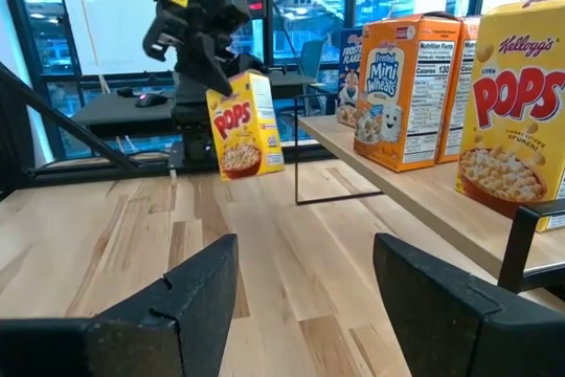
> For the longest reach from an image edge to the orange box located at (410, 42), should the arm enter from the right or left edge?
left
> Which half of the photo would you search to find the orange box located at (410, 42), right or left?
right
